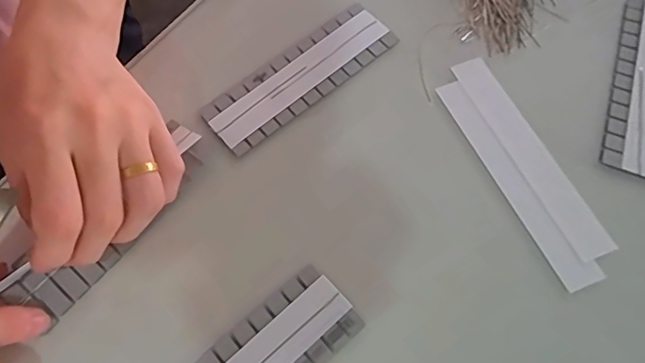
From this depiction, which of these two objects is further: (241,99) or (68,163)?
(241,99)

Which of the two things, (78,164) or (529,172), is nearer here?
(78,164)

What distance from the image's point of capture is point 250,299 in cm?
25.0

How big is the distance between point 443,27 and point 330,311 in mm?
185

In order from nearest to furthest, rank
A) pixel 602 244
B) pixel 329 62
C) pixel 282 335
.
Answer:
pixel 282 335 < pixel 602 244 < pixel 329 62

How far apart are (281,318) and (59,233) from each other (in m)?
0.109

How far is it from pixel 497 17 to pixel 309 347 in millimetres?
226

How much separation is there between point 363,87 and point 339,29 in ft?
0.142

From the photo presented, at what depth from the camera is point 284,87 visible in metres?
0.298

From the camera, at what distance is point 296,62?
306 mm

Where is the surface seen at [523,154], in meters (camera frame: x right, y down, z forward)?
(0.106, -0.015, 0.296)

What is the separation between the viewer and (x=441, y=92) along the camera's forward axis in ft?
1.008

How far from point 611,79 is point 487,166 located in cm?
9.8

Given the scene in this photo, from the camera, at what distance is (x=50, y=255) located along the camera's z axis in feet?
0.691

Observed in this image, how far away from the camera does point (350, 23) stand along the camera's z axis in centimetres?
32.1

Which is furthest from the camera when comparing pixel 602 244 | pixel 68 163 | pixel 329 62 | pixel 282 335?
pixel 329 62

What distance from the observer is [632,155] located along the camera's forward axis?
0.987 ft

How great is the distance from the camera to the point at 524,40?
0.326 m

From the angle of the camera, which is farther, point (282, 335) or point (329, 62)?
point (329, 62)

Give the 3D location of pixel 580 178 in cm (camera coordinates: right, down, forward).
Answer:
(13.4, -0.2, 29.5)

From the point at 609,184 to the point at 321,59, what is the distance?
0.550ft

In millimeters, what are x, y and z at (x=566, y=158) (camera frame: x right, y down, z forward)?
(129, -13, 299)

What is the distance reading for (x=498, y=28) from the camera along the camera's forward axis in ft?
1.075
